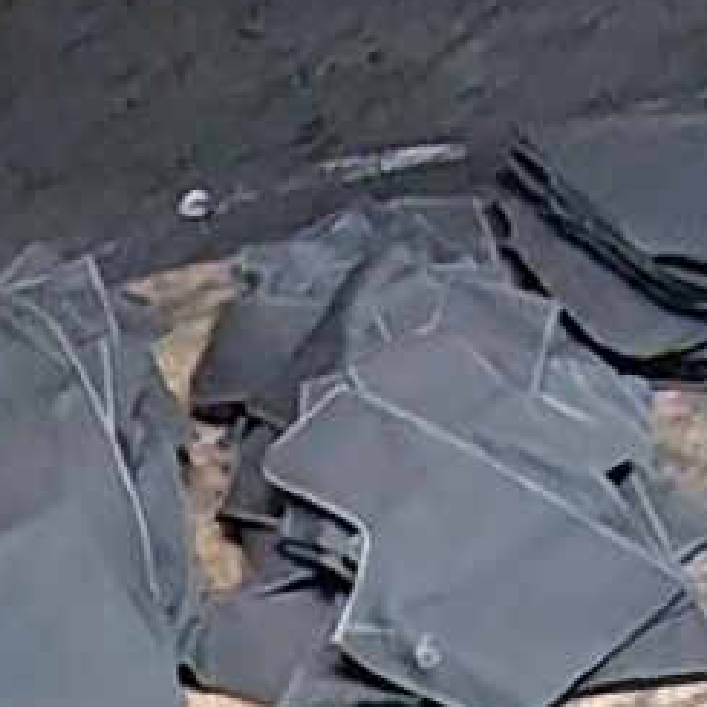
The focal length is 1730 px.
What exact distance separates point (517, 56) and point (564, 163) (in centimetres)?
8.9

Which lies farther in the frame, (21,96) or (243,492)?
(21,96)

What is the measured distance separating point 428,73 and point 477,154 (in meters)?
0.049

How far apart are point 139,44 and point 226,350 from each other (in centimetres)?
17.0

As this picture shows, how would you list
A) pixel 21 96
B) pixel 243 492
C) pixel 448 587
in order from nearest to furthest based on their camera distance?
pixel 448 587 < pixel 243 492 < pixel 21 96

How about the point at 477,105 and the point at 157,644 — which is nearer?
the point at 157,644

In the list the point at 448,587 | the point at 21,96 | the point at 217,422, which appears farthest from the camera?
the point at 21,96

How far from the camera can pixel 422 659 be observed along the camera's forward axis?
532 mm

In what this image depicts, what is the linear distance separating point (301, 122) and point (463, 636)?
331mm

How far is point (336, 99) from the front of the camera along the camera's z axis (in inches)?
31.35

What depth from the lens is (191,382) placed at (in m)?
0.668

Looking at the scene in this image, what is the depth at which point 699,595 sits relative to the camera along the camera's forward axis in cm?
55.8

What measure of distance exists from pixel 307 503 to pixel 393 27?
286 mm

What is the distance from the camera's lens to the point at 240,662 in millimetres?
549

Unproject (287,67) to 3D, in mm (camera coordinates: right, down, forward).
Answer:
(-29, -127, 783)

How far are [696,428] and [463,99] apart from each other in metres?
0.237

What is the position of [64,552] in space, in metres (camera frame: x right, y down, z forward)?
(-0.091, 0.063, 0.552)

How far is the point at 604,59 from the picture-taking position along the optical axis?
791mm

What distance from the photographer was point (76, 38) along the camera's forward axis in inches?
29.88

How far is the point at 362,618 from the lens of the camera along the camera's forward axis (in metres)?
0.538

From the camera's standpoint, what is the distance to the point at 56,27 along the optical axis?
0.755 m

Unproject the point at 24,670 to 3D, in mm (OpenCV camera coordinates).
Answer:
(-100, 97, 531)
